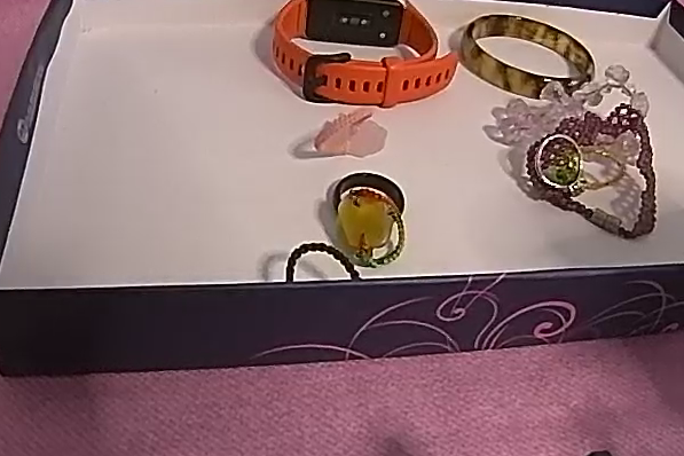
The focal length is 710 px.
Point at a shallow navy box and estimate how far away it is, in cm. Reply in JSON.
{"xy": [149, 195], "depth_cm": 21.5}
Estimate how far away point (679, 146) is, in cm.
26.0
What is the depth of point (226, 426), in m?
0.163
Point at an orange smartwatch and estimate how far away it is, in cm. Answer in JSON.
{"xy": [328, 14], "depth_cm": 28.1}
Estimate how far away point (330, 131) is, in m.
0.235
